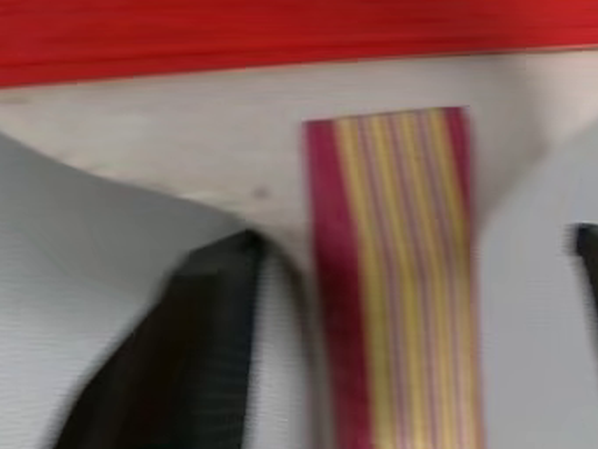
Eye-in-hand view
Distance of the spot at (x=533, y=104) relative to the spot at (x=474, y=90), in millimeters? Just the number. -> 12
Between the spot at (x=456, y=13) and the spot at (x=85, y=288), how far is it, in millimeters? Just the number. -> 70
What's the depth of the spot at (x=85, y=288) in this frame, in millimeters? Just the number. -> 104
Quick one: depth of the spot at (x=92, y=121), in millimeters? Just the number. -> 91
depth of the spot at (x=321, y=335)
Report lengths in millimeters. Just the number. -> 101
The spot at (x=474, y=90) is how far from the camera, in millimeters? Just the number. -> 105
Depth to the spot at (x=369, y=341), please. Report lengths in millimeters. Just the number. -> 98
